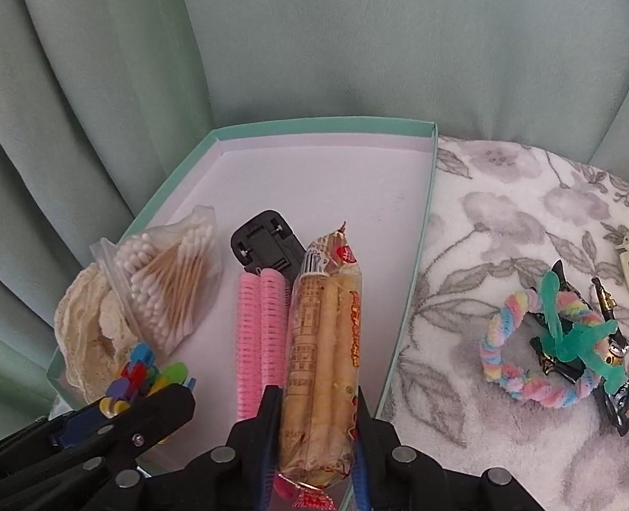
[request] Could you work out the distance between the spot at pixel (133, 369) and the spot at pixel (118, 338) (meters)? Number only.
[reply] 0.041
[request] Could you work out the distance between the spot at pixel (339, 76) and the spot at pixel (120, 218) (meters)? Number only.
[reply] 0.240
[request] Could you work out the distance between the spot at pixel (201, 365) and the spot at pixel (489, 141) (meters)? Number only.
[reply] 0.294
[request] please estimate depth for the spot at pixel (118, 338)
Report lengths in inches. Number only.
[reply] 6.0
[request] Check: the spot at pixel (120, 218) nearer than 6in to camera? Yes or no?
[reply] No
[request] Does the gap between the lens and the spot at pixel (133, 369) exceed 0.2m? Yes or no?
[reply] No
